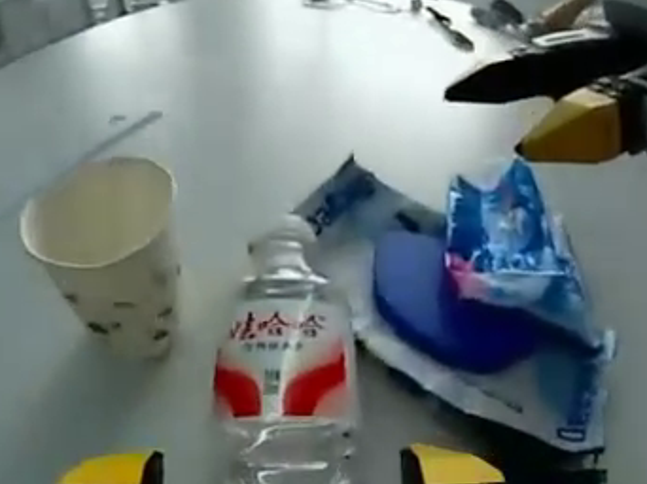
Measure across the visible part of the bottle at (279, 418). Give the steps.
Actual size ≈ 4.5 cm
Edge pixels: (216, 418), (356, 419)
Apparent size = √((356 − 216)² + (419 − 418)²) = 140 px
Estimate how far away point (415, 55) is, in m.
0.538
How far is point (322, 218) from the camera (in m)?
0.236
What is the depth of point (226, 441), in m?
0.120
